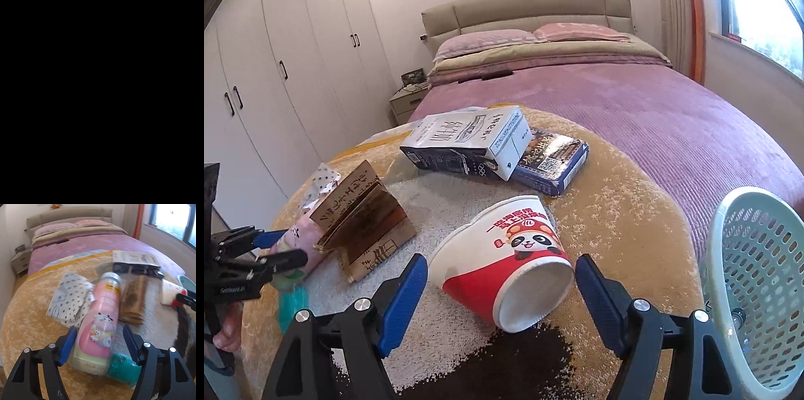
Please tell me the depth of the teal packet seen at (123, 371) as seen from the camera. A rough figure will do. 9 cm
Not the pixel distance, the real one: how far is the round shaggy rug seen at (25, 318) from the teal packet seen at (123, 371)? A rough figure will do. 19 cm
Distance of the round shaggy rug seen at (25, 318) from the lens? A rough figure will do. 14 cm
Does the brown paper bag seen at (133, 300) or the point at (95, 341) sit farther from the camera? the brown paper bag seen at (133, 300)
Work out how far the pink bottle seen at (100, 323) is from the camera's viewpoint. A rough figure will do. 10 cm
How far off is the spotted wrapper seen at (70, 300) from whoever took this picture? A rough figure will do. 12 cm
Report the depth value at the point at (127, 311). A rough figure will do. 14 cm
